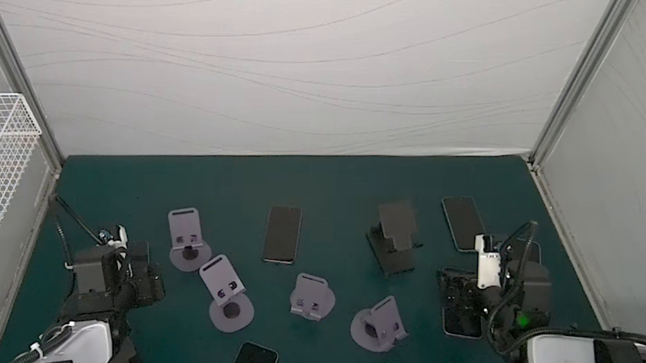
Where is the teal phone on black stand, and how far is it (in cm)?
(143, 277), 84.6 cm
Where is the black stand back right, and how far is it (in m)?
(393, 245), 0.992 m
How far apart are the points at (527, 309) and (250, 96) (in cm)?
70.0
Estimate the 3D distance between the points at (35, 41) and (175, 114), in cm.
31.4
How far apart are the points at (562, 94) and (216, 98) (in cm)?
77.5
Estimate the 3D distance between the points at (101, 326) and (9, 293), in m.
0.531
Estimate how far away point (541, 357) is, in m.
0.667
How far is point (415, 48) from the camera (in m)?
1.035
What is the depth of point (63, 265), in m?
0.715
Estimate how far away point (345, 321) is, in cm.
95.8
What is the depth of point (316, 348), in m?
0.935
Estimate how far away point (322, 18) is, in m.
0.984
